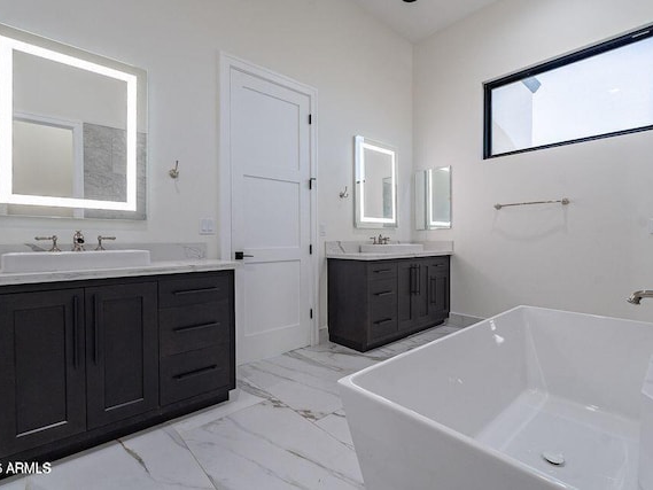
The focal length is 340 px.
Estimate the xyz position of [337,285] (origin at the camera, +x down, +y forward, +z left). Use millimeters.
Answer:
(386, 3250, -114)

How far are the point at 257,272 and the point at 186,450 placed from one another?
56.4 inches

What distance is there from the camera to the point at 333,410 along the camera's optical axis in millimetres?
2023

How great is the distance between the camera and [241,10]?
274cm

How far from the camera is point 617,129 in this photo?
2.77 meters

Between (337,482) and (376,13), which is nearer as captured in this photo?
(337,482)

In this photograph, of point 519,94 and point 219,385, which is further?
point 519,94

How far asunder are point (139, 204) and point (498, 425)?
245 centimetres

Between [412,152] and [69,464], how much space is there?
4.16 metres

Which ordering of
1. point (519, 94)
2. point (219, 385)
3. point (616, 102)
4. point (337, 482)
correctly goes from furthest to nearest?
point (519, 94) → point (616, 102) → point (219, 385) → point (337, 482)

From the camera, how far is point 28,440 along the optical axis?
1.49 metres

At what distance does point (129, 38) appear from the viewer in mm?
2213

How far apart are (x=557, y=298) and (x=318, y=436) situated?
260 centimetres

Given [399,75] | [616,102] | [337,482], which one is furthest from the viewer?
[399,75]

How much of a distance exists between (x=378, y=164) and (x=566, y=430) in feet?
9.71

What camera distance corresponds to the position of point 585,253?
289 cm

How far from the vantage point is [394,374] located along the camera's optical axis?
1.30 m

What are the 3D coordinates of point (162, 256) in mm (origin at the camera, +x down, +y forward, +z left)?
(78, 2333, 1113)

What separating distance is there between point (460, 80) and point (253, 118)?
2463 mm

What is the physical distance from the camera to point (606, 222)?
2775mm

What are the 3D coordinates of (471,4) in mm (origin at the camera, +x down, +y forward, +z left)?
(-2525, 3497, -1518)

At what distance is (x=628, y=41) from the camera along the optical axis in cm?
273

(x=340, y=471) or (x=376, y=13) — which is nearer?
(x=340, y=471)
